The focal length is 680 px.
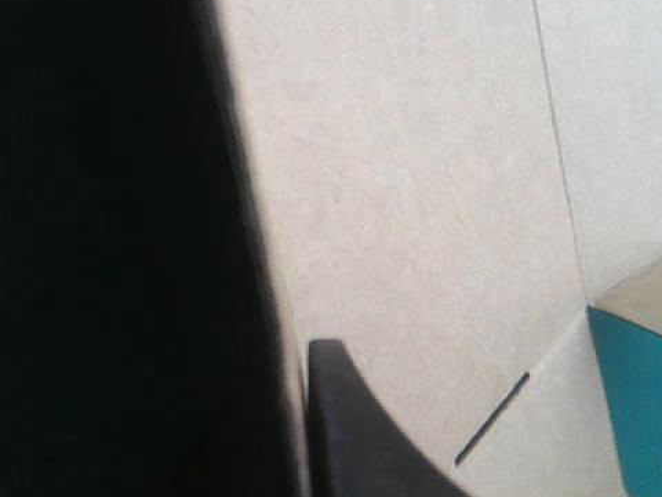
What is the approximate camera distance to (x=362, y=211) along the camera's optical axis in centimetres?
21.2

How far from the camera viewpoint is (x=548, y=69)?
29.5 centimetres

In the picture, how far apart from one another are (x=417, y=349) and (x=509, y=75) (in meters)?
0.12

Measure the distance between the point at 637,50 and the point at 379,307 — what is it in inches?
9.24

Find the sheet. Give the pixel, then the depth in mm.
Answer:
[408, 120], 228 mm

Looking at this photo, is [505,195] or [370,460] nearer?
[370,460]

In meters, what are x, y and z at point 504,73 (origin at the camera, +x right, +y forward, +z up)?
(0.068, 0.270, 0.069)

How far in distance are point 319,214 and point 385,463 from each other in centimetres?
12.4

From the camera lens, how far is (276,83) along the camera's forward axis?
18.6 centimetres

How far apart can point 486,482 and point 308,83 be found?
6.36 inches

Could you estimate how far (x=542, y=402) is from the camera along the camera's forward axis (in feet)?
0.95

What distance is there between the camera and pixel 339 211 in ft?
0.67

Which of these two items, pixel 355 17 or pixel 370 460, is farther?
pixel 355 17

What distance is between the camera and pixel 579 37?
31.5 cm

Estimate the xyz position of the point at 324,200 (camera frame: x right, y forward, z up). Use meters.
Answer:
(-0.002, 0.200, 0.014)

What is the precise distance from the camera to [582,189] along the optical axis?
316 millimetres

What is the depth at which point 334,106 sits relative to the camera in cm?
20.2

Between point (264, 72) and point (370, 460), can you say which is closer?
point (370, 460)
